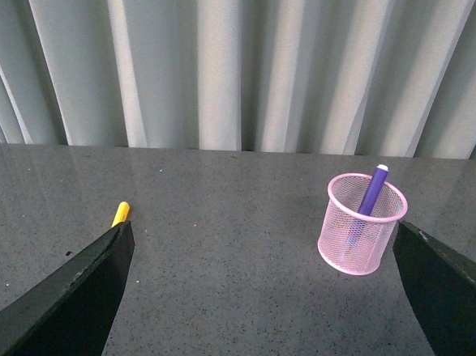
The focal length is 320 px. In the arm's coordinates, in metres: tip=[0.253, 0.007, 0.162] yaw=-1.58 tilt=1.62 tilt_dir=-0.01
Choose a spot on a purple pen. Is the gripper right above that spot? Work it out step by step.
Purple pen: at (379, 175)
Where the gripper would land: below the picture
Error right in the picture ≈ 0.178 m
Error up in the picture ≈ 0.268 m
Picture right, in the arm's axes = (cos(yaw), sin(yaw)) = (cos(-1.58), sin(-1.58)) = (-0.009, -1.000)
Picture up, in the arm's axes = (-sin(yaw), cos(yaw)) = (1.000, -0.009)
Move = error right × picture right + error up × picture up = 0.178 × (-0.009, -1.000) + 0.268 × (1.000, -0.009) = (0.266, -0.180) m
Goal = tip + move = (0.253, 0.007) + (0.266, -0.180) = (0.519, -0.173) m
Distance to move = √(0.266² + (-0.180)²) = 0.321 m
Lined up (within 0.02 m)? 0.321 ≥ 0.02, so no
